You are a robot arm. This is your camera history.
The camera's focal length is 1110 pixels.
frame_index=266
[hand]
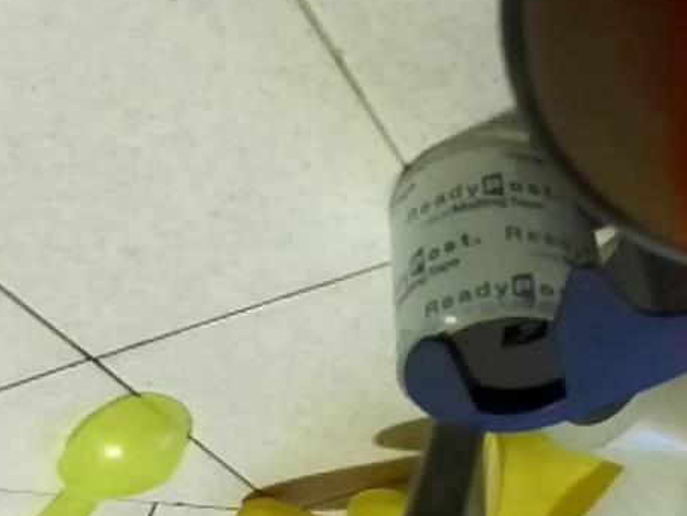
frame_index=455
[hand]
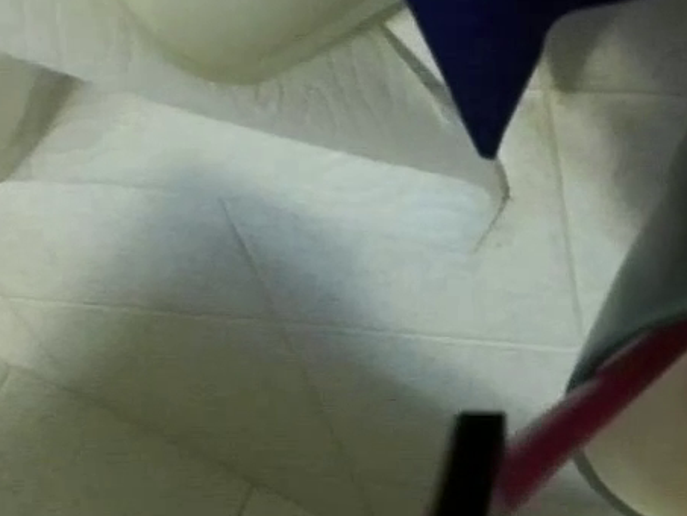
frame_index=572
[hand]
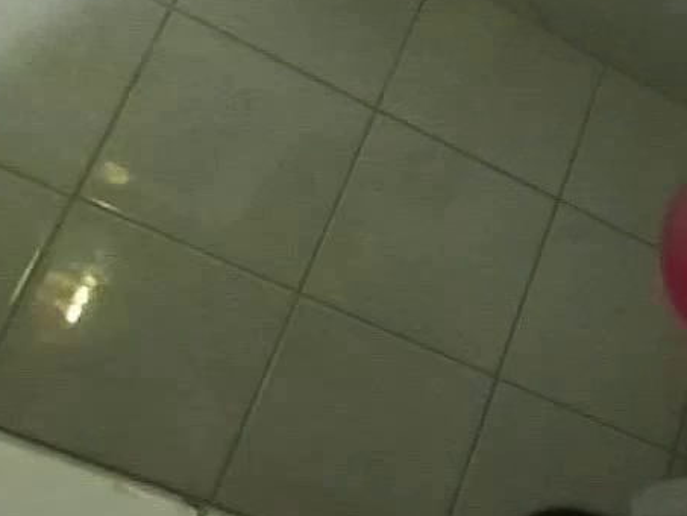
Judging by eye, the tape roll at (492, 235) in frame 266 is 24.5 cm from the camera.
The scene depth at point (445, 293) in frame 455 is 35.9 cm.
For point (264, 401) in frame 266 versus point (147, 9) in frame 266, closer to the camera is point (147, 9) in frame 266.
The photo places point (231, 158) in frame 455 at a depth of 34.2 cm.
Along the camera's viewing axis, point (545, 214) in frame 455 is 31.8 cm out.
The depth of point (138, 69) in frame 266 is 25.2 cm.
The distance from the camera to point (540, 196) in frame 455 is 31.3 cm.
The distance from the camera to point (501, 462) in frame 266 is 33.7 cm.
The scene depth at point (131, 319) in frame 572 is 54.1 cm.
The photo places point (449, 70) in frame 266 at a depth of 25.2 cm.
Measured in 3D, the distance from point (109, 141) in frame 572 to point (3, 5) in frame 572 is 7.8 cm.
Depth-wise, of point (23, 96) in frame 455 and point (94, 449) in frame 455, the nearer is point (23, 96) in frame 455.
